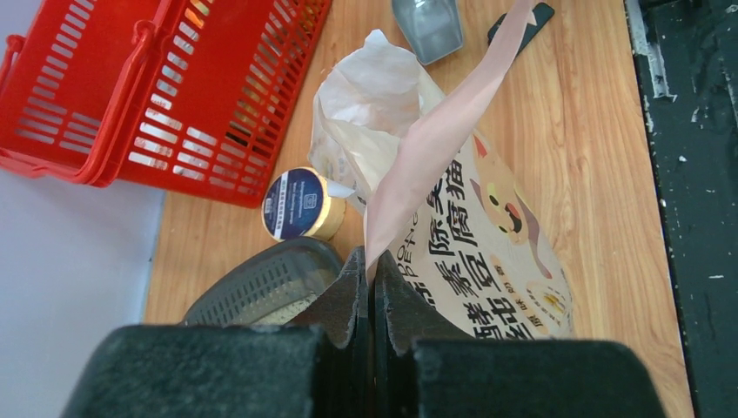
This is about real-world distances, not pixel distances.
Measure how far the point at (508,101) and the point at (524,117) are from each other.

That's roughly 2.8 centimetres.

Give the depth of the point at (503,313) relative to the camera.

The depth is 20.7 centimetres.

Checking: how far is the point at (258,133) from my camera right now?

Around 50.8 centimetres.

